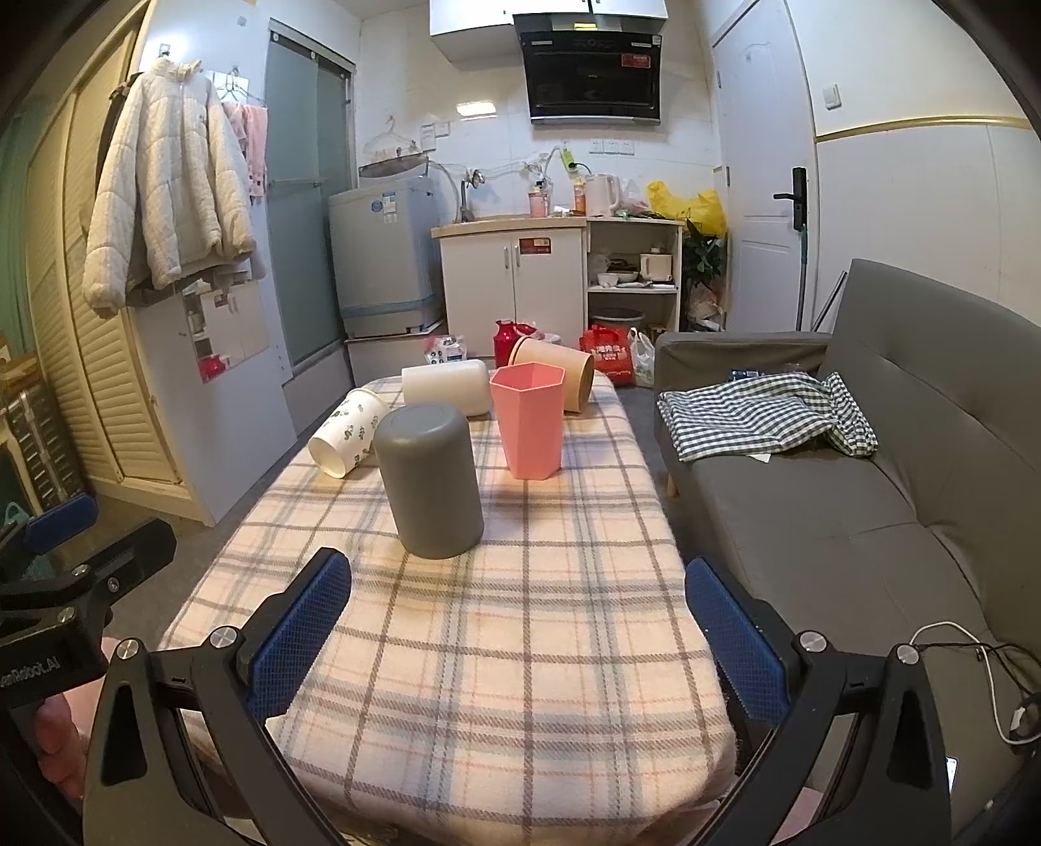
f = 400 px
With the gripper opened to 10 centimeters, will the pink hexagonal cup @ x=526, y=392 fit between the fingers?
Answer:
yes
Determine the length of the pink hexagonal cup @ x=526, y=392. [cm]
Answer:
11.0 centimeters
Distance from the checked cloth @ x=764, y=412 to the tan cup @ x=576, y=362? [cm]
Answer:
59.9 centimeters
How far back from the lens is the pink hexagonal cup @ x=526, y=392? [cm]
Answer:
32.2 centimeters
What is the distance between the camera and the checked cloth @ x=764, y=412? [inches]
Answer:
31.3 inches
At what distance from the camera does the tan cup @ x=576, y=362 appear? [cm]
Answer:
45.4 centimeters
